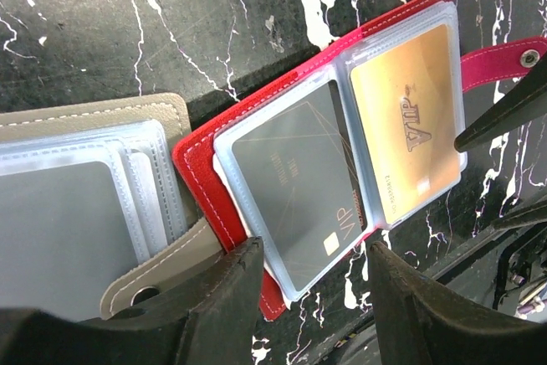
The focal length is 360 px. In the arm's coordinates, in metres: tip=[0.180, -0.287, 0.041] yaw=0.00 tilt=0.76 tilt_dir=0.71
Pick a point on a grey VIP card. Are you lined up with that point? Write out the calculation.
Grey VIP card: pixel (293, 154)
Where the gripper would land if it went straight down: (295, 234)
Gap right in the image ≈ -0.001 m
Gap up in the image ≈ 0.036 m
Image right, in the arm's axes = (cos(yaw), sin(yaw)) = (cos(0.00), sin(0.00)) = (1.000, 0.000)
Image up, in the arm's axes = (-sin(yaw), cos(yaw)) = (0.000, 1.000)
Move = gap right · image right + gap up · image up = -0.001 · (1.000, 0.000) + 0.036 · (0.000, 1.000) = (-0.001, 0.036) m
New position = tip + move = (0.180, -0.287) + (-0.001, 0.036) = (0.179, -0.251) m
Distance to move = √((-0.001)² + 0.036²) = 0.036 m
Lined up (within 0.02 m)? 0.036 ≥ 0.02, so no
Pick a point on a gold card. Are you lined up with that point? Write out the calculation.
Gold card: pixel (401, 81)
Where the gripper would land if it went straight down: (295, 234)
Gap right in the image ≈ 0.053 m
Gap up in the image ≈ 0.062 m
Image right, in the arm's axes = (cos(yaw), sin(yaw)) = (cos(0.00), sin(0.00)) = (1.000, 0.000)
Image up, in the arm's axes = (-sin(yaw), cos(yaw)) = (0.000, 1.000)
Move = gap right · image right + gap up · image up = 0.053 · (1.000, 0.000) + 0.062 · (0.000, 1.000) = (0.053, 0.062) m
New position = tip + move = (0.180, -0.287) + (0.053, 0.062) = (0.233, -0.225) m
Distance to move = √(0.053² + 0.062²) = 0.082 m
Lined up (within 0.02 m)? 0.082 ≥ 0.02, so no
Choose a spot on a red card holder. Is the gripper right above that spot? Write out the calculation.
Red card holder: pixel (492, 64)
Where the gripper would land if it went straight down: (295, 234)
Gap right in the image ≈ 0.138 m
Gap up in the image ≈ 0.067 m
Image right, in the arm's axes = (cos(yaw), sin(yaw)) = (cos(0.00), sin(0.00)) = (1.000, 0.000)
Image up, in the arm's axes = (-sin(yaw), cos(yaw)) = (0.000, 1.000)
Move = gap right · image right + gap up · image up = 0.138 · (1.000, 0.000) + 0.067 · (0.000, 1.000) = (0.138, 0.067) m
New position = tip + move = (0.180, -0.287) + (0.138, 0.067) = (0.318, -0.220) m
Distance to move = √(0.138² + 0.067²) = 0.153 m
Lined up (within 0.02 m)? 0.153 ≥ 0.02, so no
